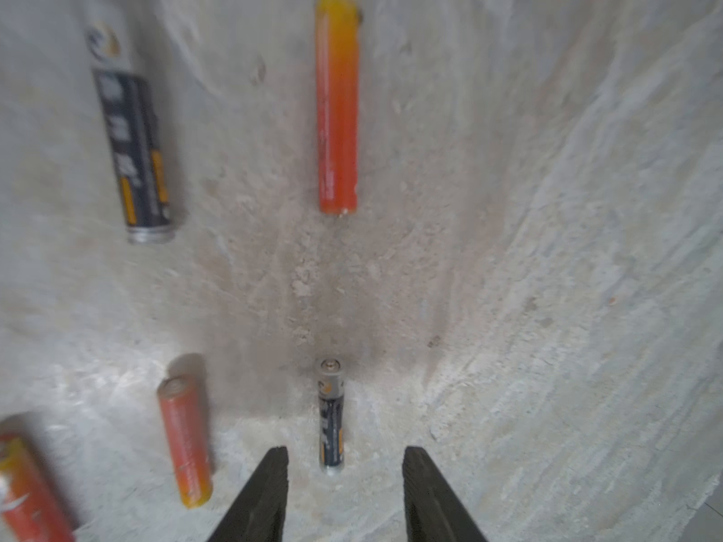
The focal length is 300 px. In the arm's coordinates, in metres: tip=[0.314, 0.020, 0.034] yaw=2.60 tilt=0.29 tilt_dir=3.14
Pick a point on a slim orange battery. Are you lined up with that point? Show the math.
Slim orange battery: pixel (179, 388)
Going straight down, the gripper lands at: (336, 424)
Offset right in the picture ≈ -0.048 m
Offset up in the picture ≈ 0.024 m
Picture right, in the arm's axes = (cos(yaw), sin(yaw)) = (cos(2.60), sin(2.60)) = (-0.857, 0.516)
Picture up, in the arm's axes = (-sin(yaw), cos(yaw)) = (-0.516, -0.857)
Move = offset right · picture right + offset up · picture up = -0.048 · (-0.857, 0.516) + 0.024 · (-0.516, -0.857) = (0.029, -0.045) m
Goal = tip + move = (0.314, 0.020) + (0.029, -0.045) = (0.343, -0.025) m
Distance to move = √(0.029² + (-0.045)²) = 0.054 m
Lined up (within 0.02 m)? 0.054 ≥ 0.02, so no
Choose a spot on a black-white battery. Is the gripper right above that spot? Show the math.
Black-white battery: pixel (115, 59)
Going straight down, the gripper lands at: (336, 424)
Offset right in the picture ≈ -0.047 m
Offset up in the picture ≈ 0.099 m
Picture right, in the arm's axes = (cos(yaw), sin(yaw)) = (cos(2.60), sin(2.60)) = (-0.857, 0.516)
Picture up, in the arm's axes = (-sin(yaw), cos(yaw)) = (-0.516, -0.857)
Move = offset right · picture right + offset up · picture up = -0.047 · (-0.857, 0.516) + 0.099 · (-0.516, -0.857) = (-0.011, -0.109) m
Goal = tip + move = (0.314, 0.020) + (-0.011, -0.109) = (0.303, -0.089) m
Distance to move = √((-0.011)² + (-0.109)²) = 0.110 m
Lined up (within 0.02 m)? 0.110 ≥ 0.02, so no
